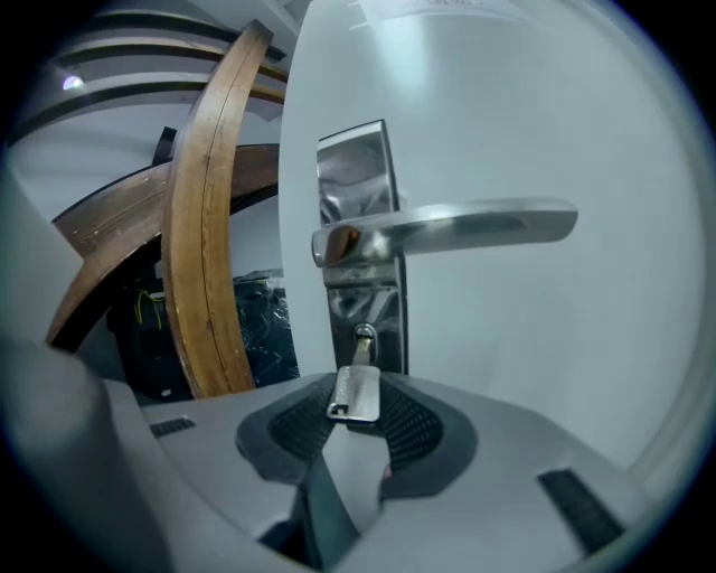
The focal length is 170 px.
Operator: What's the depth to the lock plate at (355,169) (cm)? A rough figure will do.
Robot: around 12 centimetres
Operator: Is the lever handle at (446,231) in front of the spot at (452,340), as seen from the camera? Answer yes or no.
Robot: yes
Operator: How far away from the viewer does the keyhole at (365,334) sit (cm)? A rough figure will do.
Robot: around 13 centimetres
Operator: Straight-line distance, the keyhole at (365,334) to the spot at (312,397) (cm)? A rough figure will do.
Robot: around 7 centimetres
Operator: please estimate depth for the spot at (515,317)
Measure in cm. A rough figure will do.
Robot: around 10 centimetres
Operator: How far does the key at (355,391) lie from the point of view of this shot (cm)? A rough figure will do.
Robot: around 10 centimetres
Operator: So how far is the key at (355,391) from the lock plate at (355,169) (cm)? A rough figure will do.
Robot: around 16 centimetres
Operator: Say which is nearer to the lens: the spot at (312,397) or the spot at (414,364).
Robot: the spot at (312,397)
